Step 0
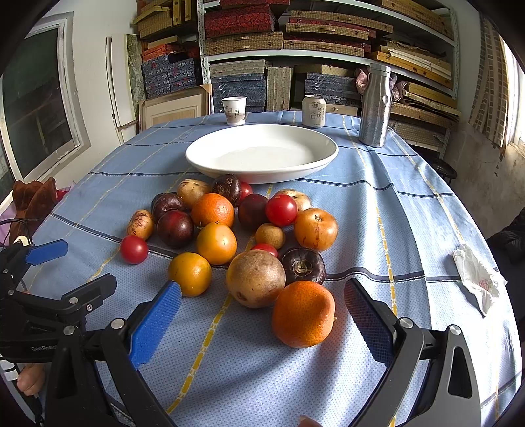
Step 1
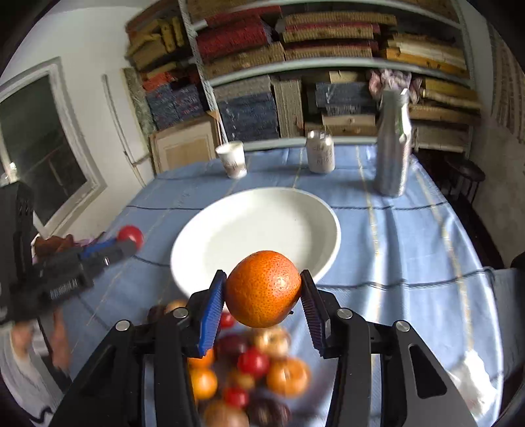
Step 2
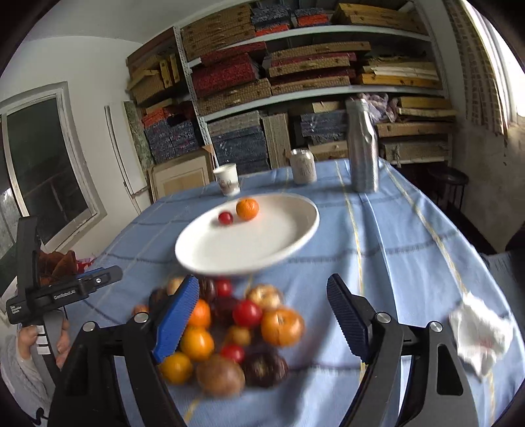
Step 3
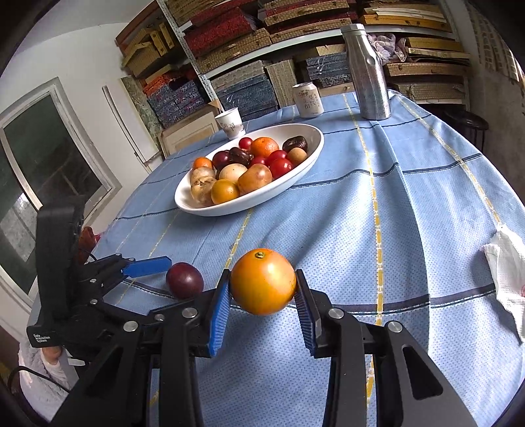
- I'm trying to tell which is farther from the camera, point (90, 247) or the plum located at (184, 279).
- Point (90, 247).
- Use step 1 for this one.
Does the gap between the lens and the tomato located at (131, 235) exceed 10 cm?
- Yep.
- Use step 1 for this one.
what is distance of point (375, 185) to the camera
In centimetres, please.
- 36.7 cm.
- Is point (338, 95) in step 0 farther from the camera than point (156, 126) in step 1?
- Nope.
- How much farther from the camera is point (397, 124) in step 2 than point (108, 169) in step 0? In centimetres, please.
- 56.6 cm.
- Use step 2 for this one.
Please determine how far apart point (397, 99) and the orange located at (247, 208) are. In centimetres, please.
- 131.3 cm.
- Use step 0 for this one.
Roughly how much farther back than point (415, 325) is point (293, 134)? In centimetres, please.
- 34.1 cm.
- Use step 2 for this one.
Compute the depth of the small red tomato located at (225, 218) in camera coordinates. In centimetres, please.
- 41.5 cm.
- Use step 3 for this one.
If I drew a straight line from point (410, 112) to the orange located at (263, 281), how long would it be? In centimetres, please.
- 44.3 cm.
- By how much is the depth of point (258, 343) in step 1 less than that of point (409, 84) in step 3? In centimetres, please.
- 57.7 cm.
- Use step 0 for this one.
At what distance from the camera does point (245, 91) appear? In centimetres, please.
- 119.2 cm.
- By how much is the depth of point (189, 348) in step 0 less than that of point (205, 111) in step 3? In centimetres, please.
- 114.6 cm.
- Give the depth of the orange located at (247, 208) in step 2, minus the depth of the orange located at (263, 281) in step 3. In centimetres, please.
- 30.5 cm.
